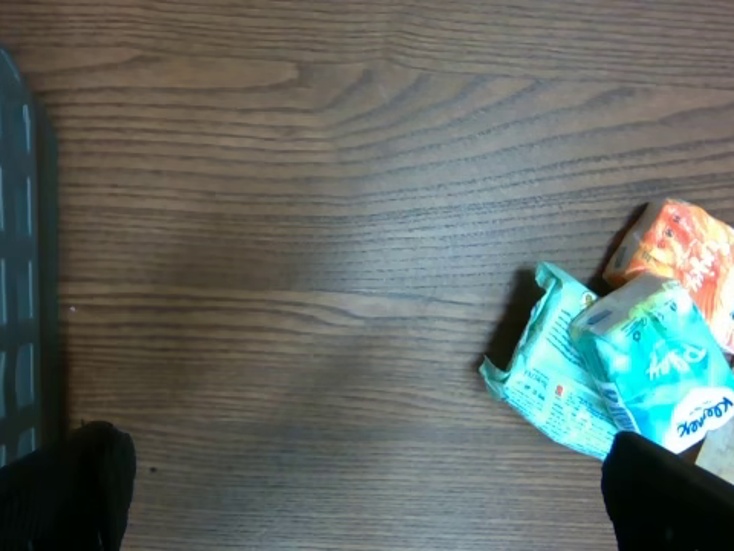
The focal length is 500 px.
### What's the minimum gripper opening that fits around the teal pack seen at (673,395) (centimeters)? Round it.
Approximately 5 centimeters.

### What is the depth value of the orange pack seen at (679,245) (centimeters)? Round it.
Approximately 25 centimeters.

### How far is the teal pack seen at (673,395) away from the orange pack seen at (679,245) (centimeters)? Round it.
Approximately 8 centimeters.

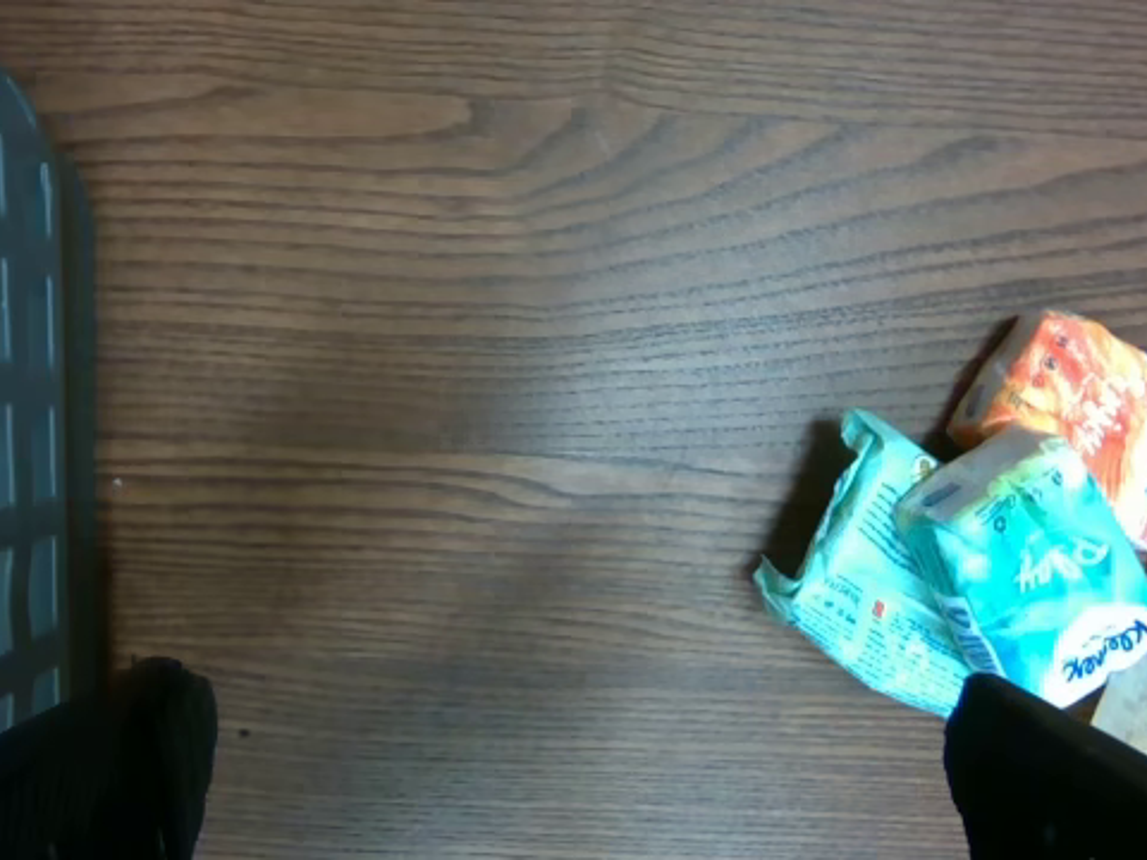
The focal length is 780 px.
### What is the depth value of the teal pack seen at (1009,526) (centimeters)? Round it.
Approximately 22 centimeters.

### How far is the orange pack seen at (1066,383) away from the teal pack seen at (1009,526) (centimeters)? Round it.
Approximately 6 centimeters.

